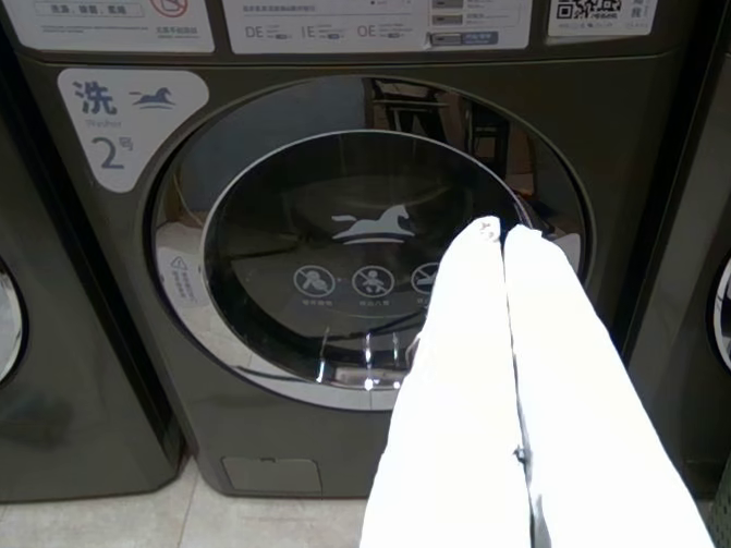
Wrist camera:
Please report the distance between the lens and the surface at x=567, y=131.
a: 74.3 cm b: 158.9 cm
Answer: a
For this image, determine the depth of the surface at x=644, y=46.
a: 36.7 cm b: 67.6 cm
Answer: b
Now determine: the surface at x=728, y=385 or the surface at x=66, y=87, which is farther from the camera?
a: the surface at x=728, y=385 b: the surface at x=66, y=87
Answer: a
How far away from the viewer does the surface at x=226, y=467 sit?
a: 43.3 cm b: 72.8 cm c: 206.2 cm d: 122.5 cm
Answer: d
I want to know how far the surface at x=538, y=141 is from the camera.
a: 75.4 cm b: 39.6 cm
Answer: a
